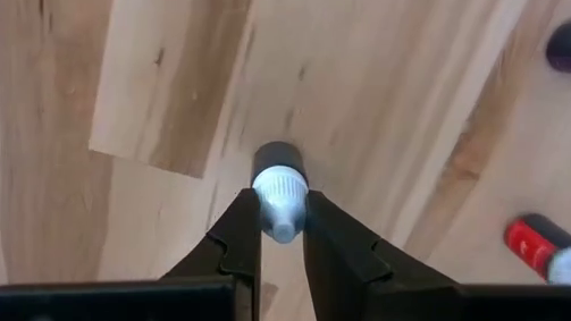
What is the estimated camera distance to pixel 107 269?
14.8cm

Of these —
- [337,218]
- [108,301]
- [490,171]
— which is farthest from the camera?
[490,171]

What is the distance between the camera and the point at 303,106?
0.131m

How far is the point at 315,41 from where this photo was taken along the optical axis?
0.405 feet

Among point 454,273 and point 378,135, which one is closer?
point 378,135

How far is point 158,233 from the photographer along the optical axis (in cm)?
14.4

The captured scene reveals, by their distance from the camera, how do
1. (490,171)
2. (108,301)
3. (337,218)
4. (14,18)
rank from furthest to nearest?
(490,171) → (14,18) → (337,218) → (108,301)

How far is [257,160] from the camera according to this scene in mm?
125

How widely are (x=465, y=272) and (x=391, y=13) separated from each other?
0.374ft

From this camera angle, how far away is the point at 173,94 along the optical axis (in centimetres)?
12.5

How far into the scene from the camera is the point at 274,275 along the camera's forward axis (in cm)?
15.6

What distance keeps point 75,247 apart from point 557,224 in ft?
0.647

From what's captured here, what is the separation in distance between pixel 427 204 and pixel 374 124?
42 mm

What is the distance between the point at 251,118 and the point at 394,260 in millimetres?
78

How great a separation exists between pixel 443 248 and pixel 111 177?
0.137 m

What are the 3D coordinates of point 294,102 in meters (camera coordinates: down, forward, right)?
(-0.021, 0.130, 0.003)

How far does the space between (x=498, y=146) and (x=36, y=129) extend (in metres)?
0.171

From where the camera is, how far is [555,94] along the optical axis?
0.139 meters

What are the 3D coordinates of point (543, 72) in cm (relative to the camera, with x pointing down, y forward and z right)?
(-3.1, 13.5, 9.1)

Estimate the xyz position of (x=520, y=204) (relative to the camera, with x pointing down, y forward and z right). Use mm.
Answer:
(18, 154, 94)

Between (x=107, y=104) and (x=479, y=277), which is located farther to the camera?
(x=479, y=277)

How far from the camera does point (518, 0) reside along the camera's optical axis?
125mm

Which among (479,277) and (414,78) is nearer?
(414,78)
